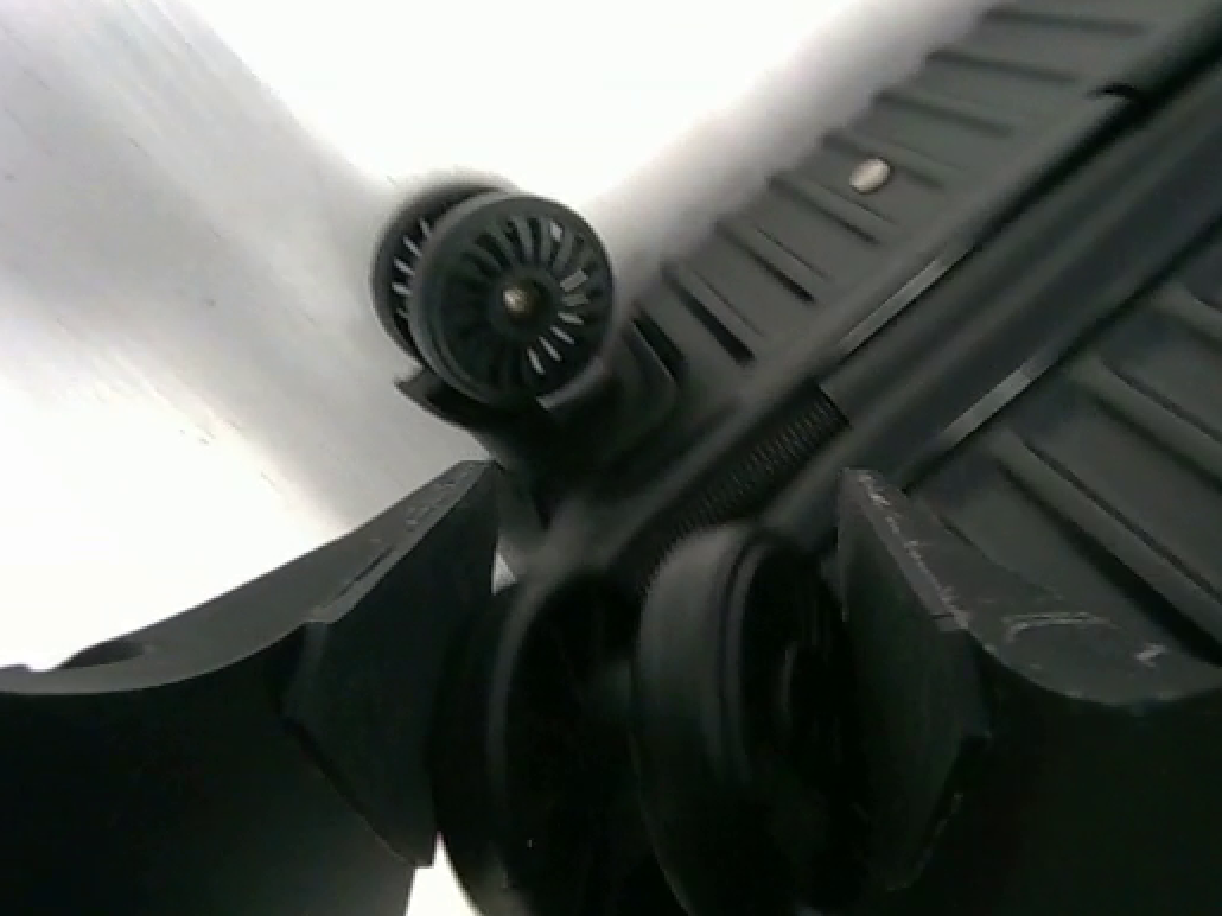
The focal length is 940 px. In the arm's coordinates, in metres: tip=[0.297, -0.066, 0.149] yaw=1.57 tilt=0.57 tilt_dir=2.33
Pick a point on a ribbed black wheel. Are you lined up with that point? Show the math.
Ribbed black wheel: at (508, 309)
Going straight down, the gripper lands at: (517, 288)
Gap right in the picture ≈ -0.003 m
Gap up in the picture ≈ -0.004 m
Picture right, in the arm's axes = (cos(yaw), sin(yaw)) = (cos(1.57), sin(1.57)) = (0.001, 1.000)
Picture up, in the arm's axes = (-sin(yaw), cos(yaw)) = (-1.000, 0.001)
Move = gap right · picture right + gap up · picture up = -0.003 · (0.001, 1.000) + (-0.004) · (-1.000, 0.001) = (0.004, -0.003) m
Goal = tip + move = (0.297, -0.066) + (0.004, -0.003) = (0.301, -0.069) m
Distance to move = √(0.004² + (-0.003)²) = 0.005 m
Lined up (within 0.02 m)? 0.005 < 0.02, so yes
